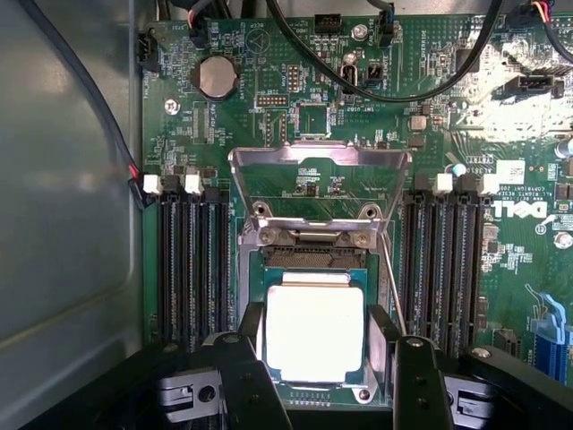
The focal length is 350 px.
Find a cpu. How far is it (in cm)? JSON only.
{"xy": [315, 334], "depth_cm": 14.1}
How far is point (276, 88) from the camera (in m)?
0.178
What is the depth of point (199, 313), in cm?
18.6
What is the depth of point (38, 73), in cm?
11.8
